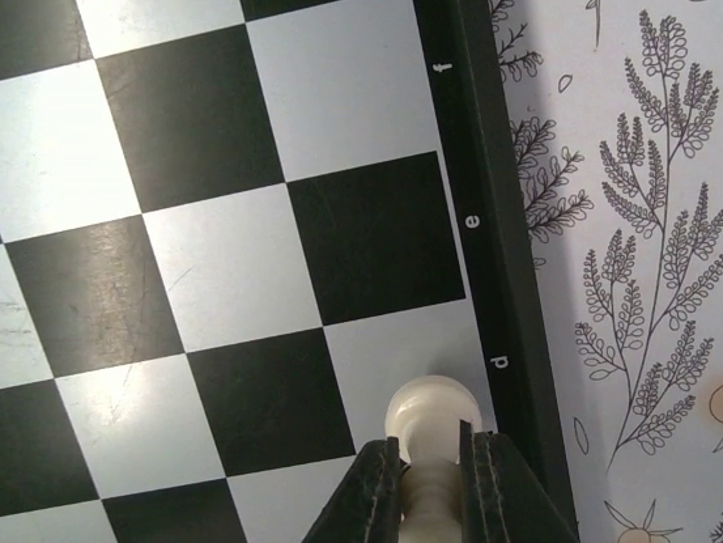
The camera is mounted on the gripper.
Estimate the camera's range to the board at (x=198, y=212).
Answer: 12.2 centimetres
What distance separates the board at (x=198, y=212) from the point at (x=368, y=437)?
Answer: 6.2 centimetres
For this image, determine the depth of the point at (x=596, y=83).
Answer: 12.0 centimetres
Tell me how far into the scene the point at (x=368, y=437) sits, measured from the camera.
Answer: 12.9 centimetres
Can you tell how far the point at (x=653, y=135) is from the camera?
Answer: 12.1 centimetres
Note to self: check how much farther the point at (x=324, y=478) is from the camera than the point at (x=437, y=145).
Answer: 2.0 centimetres
